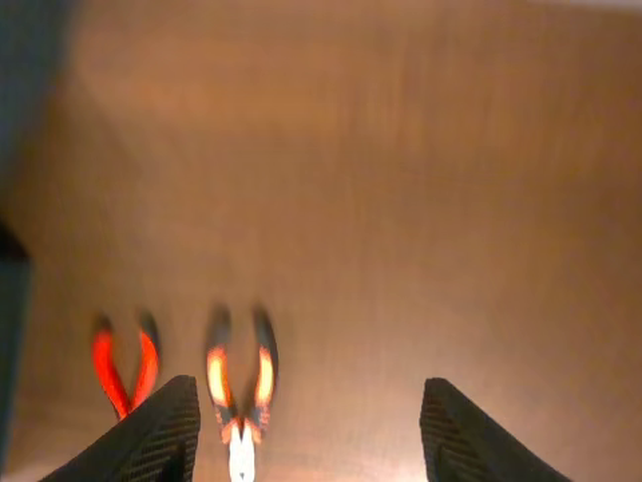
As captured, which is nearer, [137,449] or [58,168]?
[137,449]

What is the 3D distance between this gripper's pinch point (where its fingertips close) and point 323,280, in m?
0.24

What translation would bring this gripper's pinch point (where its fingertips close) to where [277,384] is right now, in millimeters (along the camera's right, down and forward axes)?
(-31, 78, 244)

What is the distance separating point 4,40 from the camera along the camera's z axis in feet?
1.09

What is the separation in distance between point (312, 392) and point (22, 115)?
302 mm

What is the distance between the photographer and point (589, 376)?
345 millimetres

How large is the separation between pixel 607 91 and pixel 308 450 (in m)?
0.37

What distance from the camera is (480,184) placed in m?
0.34

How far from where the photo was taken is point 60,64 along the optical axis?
33.4 cm

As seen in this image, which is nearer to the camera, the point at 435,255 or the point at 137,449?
the point at 137,449

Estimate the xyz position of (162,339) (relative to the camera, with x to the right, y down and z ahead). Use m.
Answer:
(-0.124, 0.077, 0.337)

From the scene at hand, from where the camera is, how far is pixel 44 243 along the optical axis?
33.4 cm

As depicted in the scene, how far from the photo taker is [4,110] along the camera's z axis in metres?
0.31

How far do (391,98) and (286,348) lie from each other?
21.2cm

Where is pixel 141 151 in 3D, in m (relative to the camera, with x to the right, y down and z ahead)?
(-0.141, -0.070, 0.336)

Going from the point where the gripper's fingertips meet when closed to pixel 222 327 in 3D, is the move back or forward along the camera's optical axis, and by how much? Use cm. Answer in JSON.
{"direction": "forward", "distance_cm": 24.3}

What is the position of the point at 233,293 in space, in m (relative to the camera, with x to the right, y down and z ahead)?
(-0.068, 0.041, 0.338)

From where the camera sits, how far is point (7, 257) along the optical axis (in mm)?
322

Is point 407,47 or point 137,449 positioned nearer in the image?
point 137,449

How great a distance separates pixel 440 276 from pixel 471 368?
7.6 cm

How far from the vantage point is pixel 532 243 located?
344 mm

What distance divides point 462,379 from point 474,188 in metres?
0.15

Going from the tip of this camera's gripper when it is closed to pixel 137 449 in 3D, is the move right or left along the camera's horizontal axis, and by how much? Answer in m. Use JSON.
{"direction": "left", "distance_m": 0.024}

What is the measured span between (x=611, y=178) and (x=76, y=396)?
0.46 metres

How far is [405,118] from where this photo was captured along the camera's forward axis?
0.34 m
